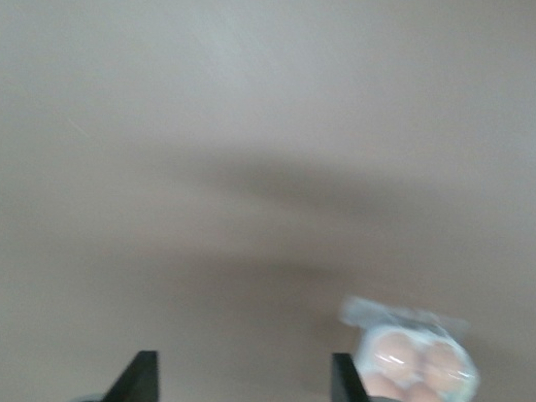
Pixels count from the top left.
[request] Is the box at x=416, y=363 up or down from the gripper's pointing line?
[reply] In the gripper's frame, the vertical direction toward the box at x=416, y=363 is down.
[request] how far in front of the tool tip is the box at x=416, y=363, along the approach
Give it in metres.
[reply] Still 0.226 metres.
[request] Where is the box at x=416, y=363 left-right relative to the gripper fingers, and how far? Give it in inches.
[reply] 6.2 inches to the right to line up with the box at x=416, y=363.
